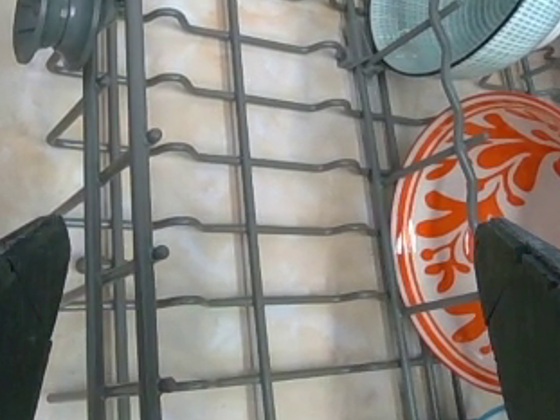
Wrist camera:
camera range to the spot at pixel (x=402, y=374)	31.0 centimeters.
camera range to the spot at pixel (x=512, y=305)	12.8 centimeters.
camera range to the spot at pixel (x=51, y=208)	24.8 centimeters.
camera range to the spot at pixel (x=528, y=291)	11.9 centimeters.
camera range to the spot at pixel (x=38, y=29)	17.4 centimeters.
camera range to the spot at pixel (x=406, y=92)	36.2 centimeters.
